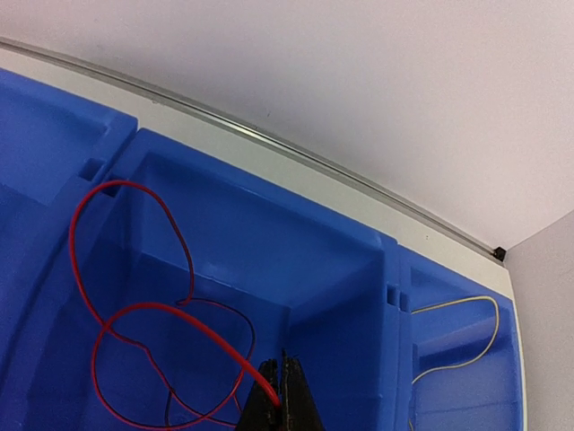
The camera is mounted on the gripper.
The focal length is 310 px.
Estimate the distance between the camera and pixel (432, 163). Tell me briefly.

That's 37.6 centimeters.

Estimate the distance between the camera and pixel (245, 289). Tell me briefly.

That's 23.0 centimeters.

Estimate the distance between the camera and pixel (43, 367). Tell me briefly.

That's 7.5 centimeters.

Estimate the distance between the camera and pixel (528, 224). Tell me briefly.

That's 43.9 centimeters.

Estimate the distance between the camera and pixel (533, 145). Tell me briefly.

That's 31.3 centimeters.

Estimate the distance between the camera and pixel (296, 212). Tell me briefly.

That's 14.9 centimeters.

How much is the distance from pixel (528, 224) to pixel (296, 212)? Tell me briefly.

About 53.2 centimeters.

